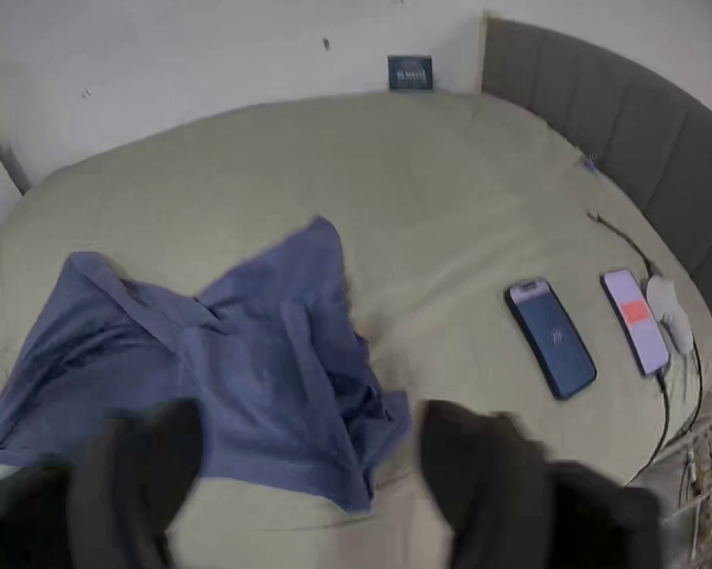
Prompt: how far between the spot at [234, 100] and the spot at [391, 196]
[millimeters]
Response: Approximately 831 mm

Prompt: What depth would a depth sensor at the camera report for the spot at [391, 196] in millimeters?
Response: Approximately 442 mm

Prompt: Say the depth of the spot at [268, 328]. [millimeters]
Response: Approximately 284 mm

Prompt: how far between the spot at [368, 345] and the spot at [557, 301]
[millimeters]
Response: Approximately 249 mm

